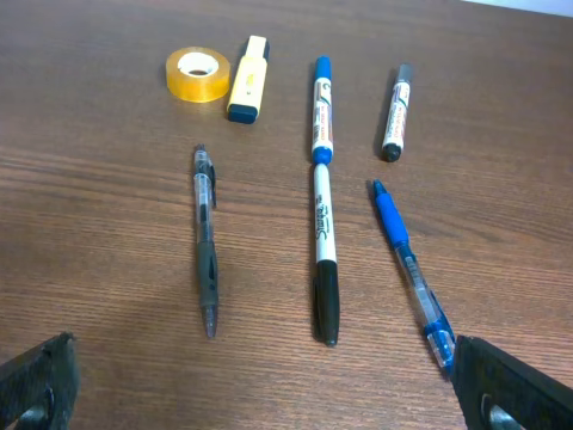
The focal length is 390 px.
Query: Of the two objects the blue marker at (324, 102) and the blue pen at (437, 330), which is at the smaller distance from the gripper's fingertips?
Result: blue pen
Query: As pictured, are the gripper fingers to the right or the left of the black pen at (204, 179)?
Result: right
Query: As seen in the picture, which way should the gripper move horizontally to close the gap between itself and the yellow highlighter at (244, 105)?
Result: left
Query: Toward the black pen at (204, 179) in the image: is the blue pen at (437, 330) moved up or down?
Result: up
